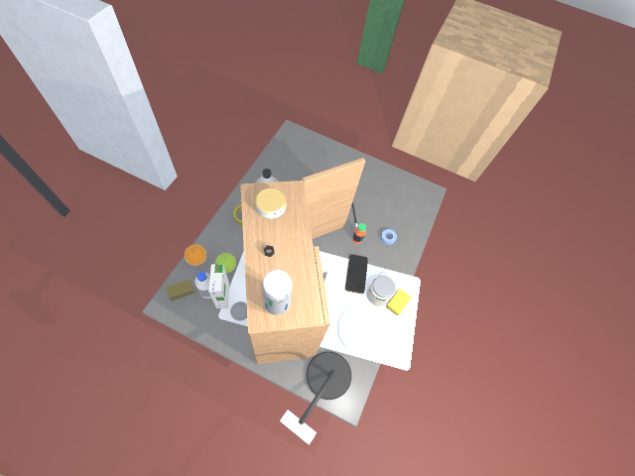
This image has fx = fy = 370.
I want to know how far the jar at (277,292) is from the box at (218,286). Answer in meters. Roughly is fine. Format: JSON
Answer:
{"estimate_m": 0.5}
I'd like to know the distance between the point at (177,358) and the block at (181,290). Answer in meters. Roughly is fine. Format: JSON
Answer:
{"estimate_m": 0.8}
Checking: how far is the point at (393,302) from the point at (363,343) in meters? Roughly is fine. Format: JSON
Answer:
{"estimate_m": 0.2}
